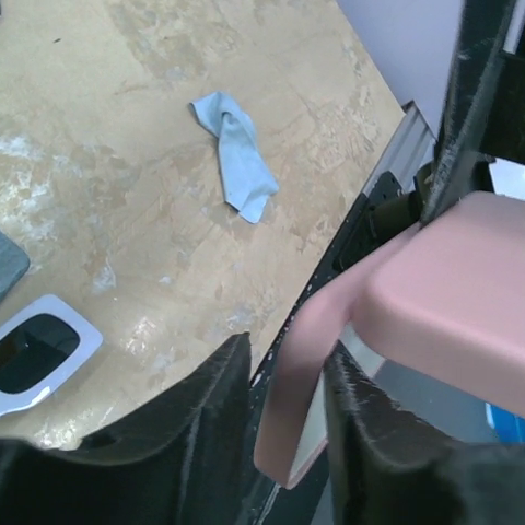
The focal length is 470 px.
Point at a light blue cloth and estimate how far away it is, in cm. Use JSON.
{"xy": [249, 185], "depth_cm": 43.8}
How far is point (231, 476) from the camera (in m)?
0.132
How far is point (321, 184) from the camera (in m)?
0.534
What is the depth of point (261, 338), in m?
0.411
